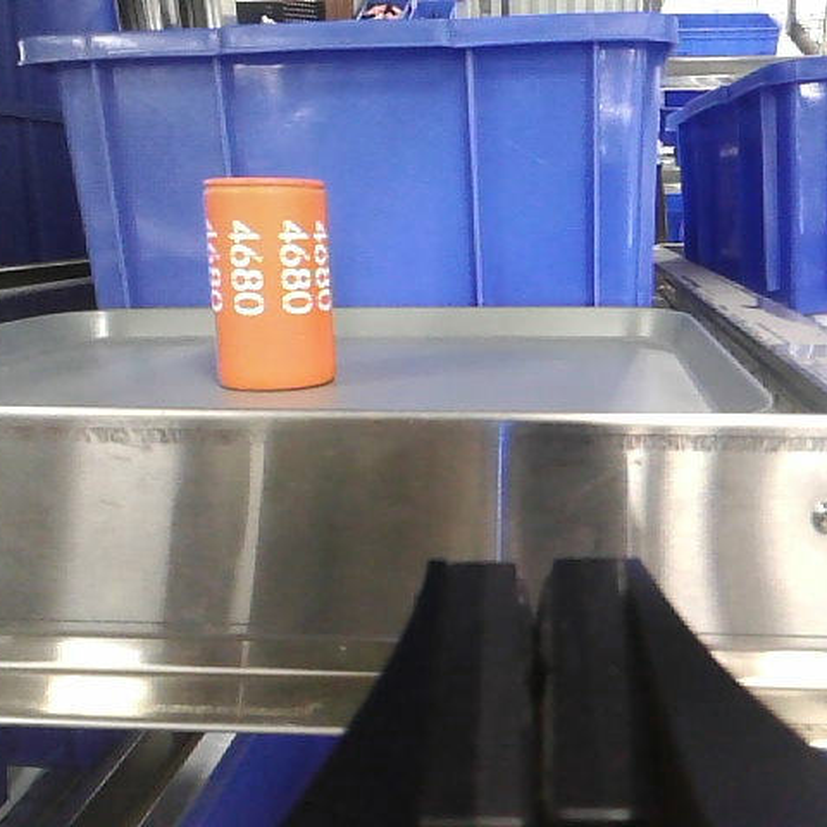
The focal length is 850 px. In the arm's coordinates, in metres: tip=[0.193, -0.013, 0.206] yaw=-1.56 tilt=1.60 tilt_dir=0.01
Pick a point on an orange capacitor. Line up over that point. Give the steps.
Orange capacitor: pixel (273, 285)
Spot straight below the gripper: (538, 823)
Error right in the picture ≈ -0.094 m
Error up in the picture ≈ 0.220 m
Picture right, in the arm's axes = (cos(yaw), sin(yaw)) = (cos(-1.56), sin(-1.56)) = (0.011, -1.000)
Picture up, in the arm's axes = (-sin(yaw), cos(yaw)) = (1.000, 0.011)
Move = error right × picture right + error up × picture up = -0.094 × (0.011, -1.000) + 0.220 × (1.000, 0.011) = (0.219, 0.096) m
Goal = tip + move = (0.193, -0.013) + (0.219, 0.096) = (0.412, 0.083) m
Length of the move = √(0.219² + 0.096²) = 0.239 m
Lined up to begin with (within 0.02 m)? 0.239 ≥ 0.02, so no
